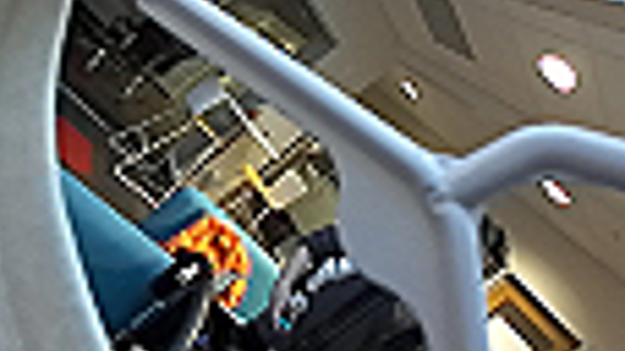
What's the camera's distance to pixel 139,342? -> 1199 millimetres
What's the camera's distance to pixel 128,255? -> 1471 millimetres
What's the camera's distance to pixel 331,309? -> 1569 millimetres
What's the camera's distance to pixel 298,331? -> 1541 millimetres
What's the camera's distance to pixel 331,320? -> 1568 millimetres
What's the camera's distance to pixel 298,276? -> 1587 millimetres
